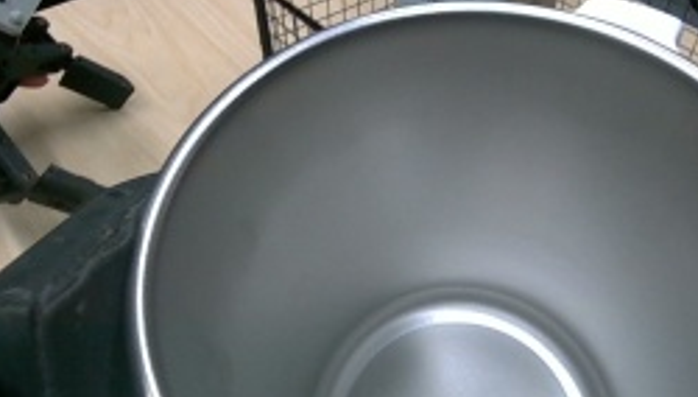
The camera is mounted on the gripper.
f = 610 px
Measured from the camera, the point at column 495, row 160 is 94 mm away.
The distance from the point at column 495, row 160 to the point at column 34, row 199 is 305 mm.
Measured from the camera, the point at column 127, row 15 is 504 mm away.
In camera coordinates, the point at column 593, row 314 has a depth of 94 mm.
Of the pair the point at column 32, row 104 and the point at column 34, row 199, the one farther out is the point at column 32, row 104.
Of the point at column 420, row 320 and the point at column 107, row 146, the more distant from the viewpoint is the point at column 107, row 146.
